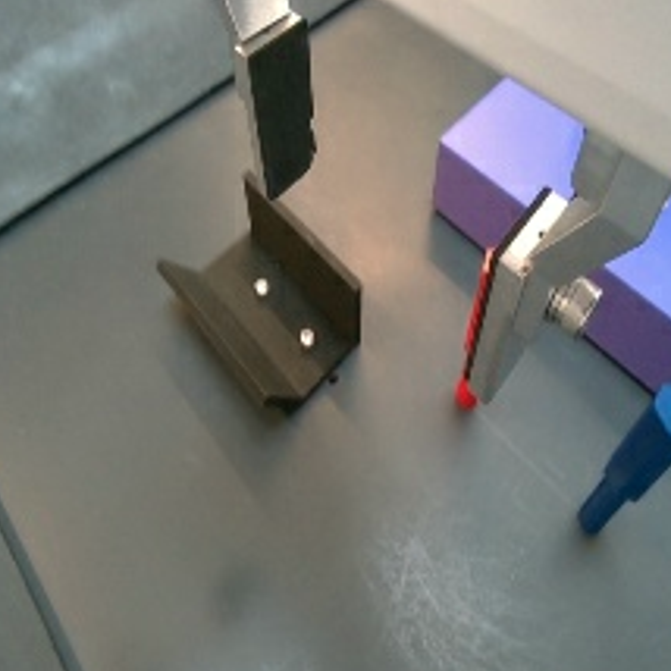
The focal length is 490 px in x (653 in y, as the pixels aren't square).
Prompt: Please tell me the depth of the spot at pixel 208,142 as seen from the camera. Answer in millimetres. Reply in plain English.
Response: The distance from the camera to the spot at pixel 208,142 is 468 mm.

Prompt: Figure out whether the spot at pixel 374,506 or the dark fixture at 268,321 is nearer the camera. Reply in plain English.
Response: In the comparison between the dark fixture at 268,321 and the spot at pixel 374,506, the closer to the camera is the spot at pixel 374,506.

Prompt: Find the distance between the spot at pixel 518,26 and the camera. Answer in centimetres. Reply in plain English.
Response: Along the camera's viewing axis, the spot at pixel 518,26 is 6.8 cm out.

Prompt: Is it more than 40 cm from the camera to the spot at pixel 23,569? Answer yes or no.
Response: No.

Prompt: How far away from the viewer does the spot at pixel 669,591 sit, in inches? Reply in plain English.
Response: Seen from the camera, the spot at pixel 669,591 lies at a depth of 10.8 in.

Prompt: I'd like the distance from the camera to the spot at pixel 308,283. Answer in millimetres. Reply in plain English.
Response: In camera coordinates, the spot at pixel 308,283 has a depth of 363 mm.

